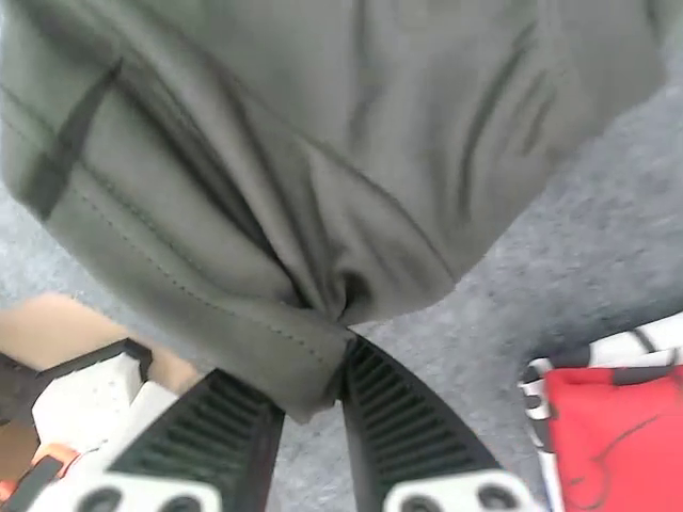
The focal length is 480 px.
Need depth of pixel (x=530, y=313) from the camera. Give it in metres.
Its depth is about 0.226 m.

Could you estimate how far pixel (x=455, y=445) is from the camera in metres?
I'd say 0.087 m.

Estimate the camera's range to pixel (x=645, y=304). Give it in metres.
Maybe 0.222 m.

